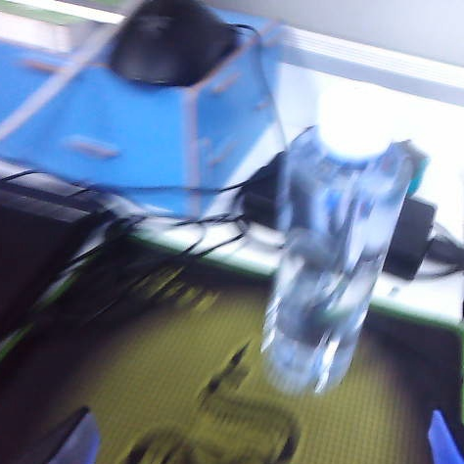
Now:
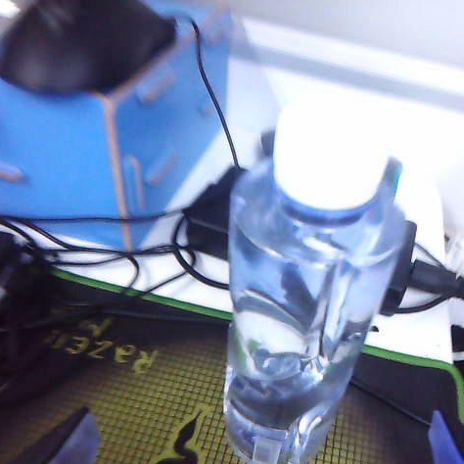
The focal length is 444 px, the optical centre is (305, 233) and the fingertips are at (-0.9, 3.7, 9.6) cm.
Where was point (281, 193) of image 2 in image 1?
[323, 145]
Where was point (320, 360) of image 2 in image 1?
[342, 281]
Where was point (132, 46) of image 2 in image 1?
[205, 49]
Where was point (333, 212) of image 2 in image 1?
[358, 158]
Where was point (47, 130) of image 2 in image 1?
[139, 115]
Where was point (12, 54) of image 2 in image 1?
[120, 51]
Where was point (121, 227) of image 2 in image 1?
[191, 199]
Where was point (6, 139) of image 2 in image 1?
[106, 122]
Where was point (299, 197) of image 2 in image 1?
[335, 146]
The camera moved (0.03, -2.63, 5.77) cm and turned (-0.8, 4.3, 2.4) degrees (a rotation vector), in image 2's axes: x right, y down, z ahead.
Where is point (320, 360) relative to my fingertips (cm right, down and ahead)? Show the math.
In image 1: (342, 281)
Lens distortion: small
Without the rotation = (342, 281) rotated by (0.8, -4.3, -2.4) degrees = (310, 274)
Shift in y = 274 - 360 = -86 px
Pixels from centre = 274 - 233 = 41 px
Depth = (focal length * move down - pixels from centre * move ahead) / shift = (444 * (-2.63) - 41 * 5.77) / (-86) = (-1167.72 - 236.57) / (-86) = -1404.29 / (-86) = 16.3 cm
Right of the camera = (x - centre x) * depth / focal length = (320 - 305) * 16.3 / 444 = 0.6 cm
Down from the camera = (y - centre y) * depth / focal length = (360 - 233) * 16.3 / 444 = 4.7 cm
From the fingertips = (right, down, depth) - fingertips = (0.6, 4.7, 16.3) - (-0.9, 3.7, 9.6) = (1.5, 1.0, 6.7) cm
Is that point where the fingertips would close? no
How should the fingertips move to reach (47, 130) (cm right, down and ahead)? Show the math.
In image 1: (139, 115)
Lens distortion: small
Without the rotation = (139, 115) rotated by (0.8, -4.3, -2.4) degrees = (94, 112)
Shift in x = 94 - 47 = 47 px
Pixels from centre = 94 - 305 = -211 px
Depth = (focal length * move right - pixels from centre * move ahead) / shift = (444 * 0.03 - (-211) * 5.77) / 47 = (13.32 - (-1217.47)) / 47 = 1230.79 / 47 = 26.2 cm
Right of the camera = (x - centre x) * depth / focal length = (47 - 305) * 26.2 / 444 = -15.2 cm
Down from the camera = (y - centre y) * depth / focal length = (130 - 233) * 26.2 / 444 = -6.1 cm
From the fingertips = (right, down, depth) - fingertips = (-15.2, -6.1, 26.2) - (-0.9, 3.7, 9.6) = (-14.3, -9.8, 16.6) cm
Is that point where the fingertips would close? no
